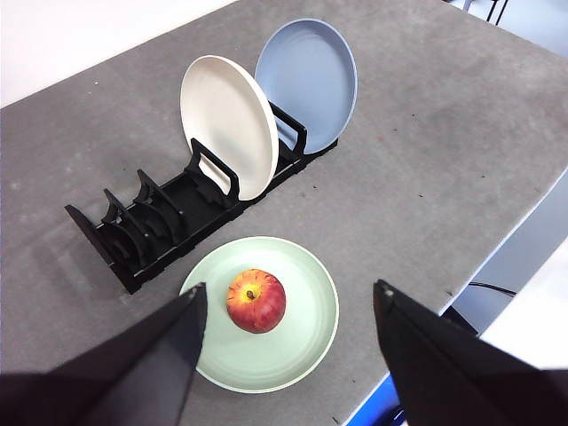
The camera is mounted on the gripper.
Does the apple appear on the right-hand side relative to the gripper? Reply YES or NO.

NO

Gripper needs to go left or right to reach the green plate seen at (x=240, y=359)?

Going by the photo, left.

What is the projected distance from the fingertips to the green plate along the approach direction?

276 millimeters forward.

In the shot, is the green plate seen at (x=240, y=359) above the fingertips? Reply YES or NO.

NO.

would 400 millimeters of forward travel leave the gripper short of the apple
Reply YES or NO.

NO

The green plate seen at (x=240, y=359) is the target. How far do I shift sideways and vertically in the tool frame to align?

It's 61 millimeters left and 261 millimeters down.

